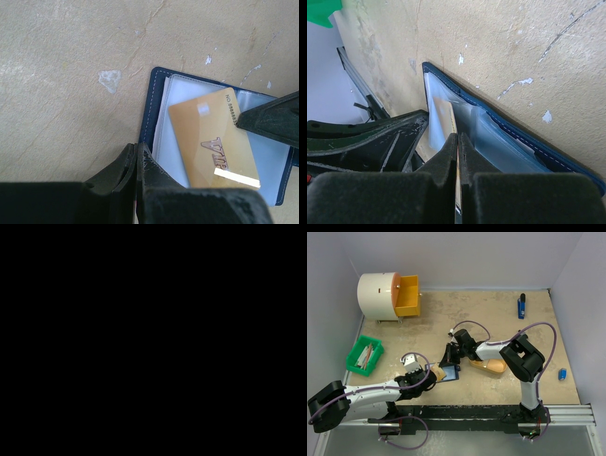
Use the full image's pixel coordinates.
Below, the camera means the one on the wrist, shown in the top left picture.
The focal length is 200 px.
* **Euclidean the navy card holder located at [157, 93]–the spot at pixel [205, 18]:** 0.076 m
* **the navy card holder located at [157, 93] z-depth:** 0.157 m
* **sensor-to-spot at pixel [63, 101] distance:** 0.136 m
